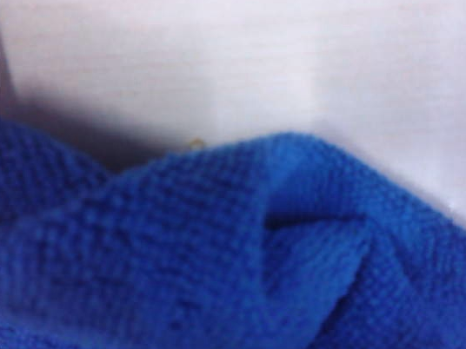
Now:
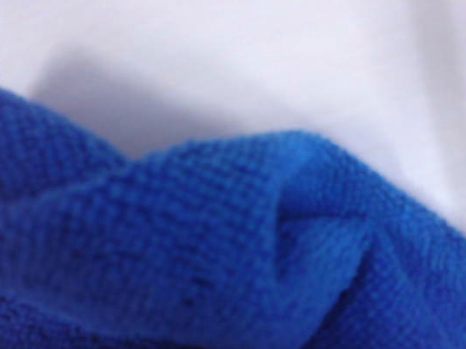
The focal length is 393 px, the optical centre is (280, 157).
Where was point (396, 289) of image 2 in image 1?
moved
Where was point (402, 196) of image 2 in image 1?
moved
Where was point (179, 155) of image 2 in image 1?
moved
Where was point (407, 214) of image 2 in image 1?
moved
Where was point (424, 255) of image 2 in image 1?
moved
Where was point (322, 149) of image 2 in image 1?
moved
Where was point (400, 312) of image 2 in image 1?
moved
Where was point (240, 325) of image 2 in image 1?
moved
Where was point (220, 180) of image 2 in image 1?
moved
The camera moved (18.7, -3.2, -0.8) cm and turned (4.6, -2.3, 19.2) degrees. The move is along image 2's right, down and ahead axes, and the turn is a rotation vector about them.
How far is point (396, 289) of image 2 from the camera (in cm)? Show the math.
Match in image 1: it moved, so can't triangulate
Depth by eye ≈ 9.5 cm
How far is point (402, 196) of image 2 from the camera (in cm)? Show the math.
Match in image 1: it moved, so can't triangulate
Depth by eye ≈ 9.9 cm
